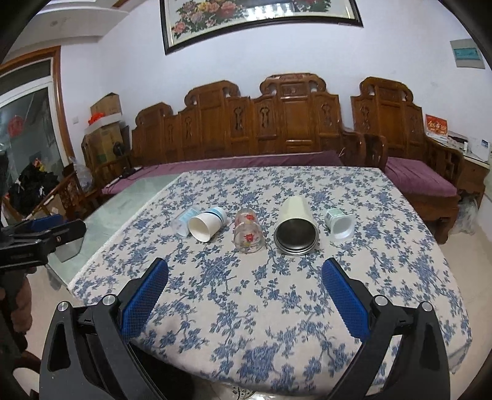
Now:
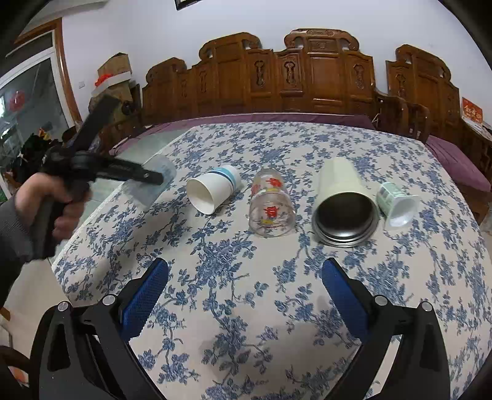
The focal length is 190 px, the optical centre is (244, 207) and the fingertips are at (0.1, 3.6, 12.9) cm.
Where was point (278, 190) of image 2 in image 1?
[252, 222]
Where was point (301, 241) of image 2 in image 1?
[270, 254]
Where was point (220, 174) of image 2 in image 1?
[212, 213]
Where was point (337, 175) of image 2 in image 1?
[289, 208]
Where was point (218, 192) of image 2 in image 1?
[212, 226]
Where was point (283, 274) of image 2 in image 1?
[258, 274]
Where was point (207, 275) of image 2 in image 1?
[209, 279]
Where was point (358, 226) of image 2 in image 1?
[308, 240]
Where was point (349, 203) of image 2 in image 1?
[297, 226]
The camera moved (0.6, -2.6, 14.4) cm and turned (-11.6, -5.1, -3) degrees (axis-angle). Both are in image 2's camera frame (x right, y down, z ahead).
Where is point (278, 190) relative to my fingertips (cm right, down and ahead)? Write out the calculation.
Same point in image 1: (252, 222)
Lens distortion: small
With the camera's turn undone = (252, 222) rotated by (11.6, 5.1, 3) degrees = (269, 184)
Disparity in x = 269 − 278 = -9 px, too small to triangulate
Depth ≈ 25.7 cm
Right of the camera = (x − centre x) × depth ÷ focal length = (278 − 244) × 25.7 ÷ 190 = 4.6 cm
Down from the camera = (y − centre y) × depth ÷ focal length = (190 − 207) × 25.7 ÷ 190 = -2.3 cm
Offset = (right, down, depth) − fingertips = (4.6, -2.3, 25.7) − (0.1, 3.6, 12.9) = (4.5, -5.9, 12.8) cm
Between the fingers? no
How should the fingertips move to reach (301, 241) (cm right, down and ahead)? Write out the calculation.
Same point in image 1: (270, 254)
Lens distortion: small
With the camera's turn undone = (270, 254) rotated by (11.6, 5.1, 3) degrees = (285, 217)
Disparity in y = 217 − 241 = -24 px
Pixels from centre = 217 − 207 = 10 px
Depth = (focal length × move down − pixels from centre × move ahead) ÷ disparity = (190 × (-2.6) − 10 × 14.4) ÷ (-24) = (-494 − 144) ÷ (-24) = -638 ÷ (-24) = 26.6 cm
Right of the camera ≈ 8.4 cm
Down from the camera ≈ 5.0 cm
Offset = (right, down, depth) − fingertips = (8.4, 5.0, 26.6) − (0.1, 3.6, 12.9) = (8.3, 1.4, 13.7) cm
Between the fingers? no
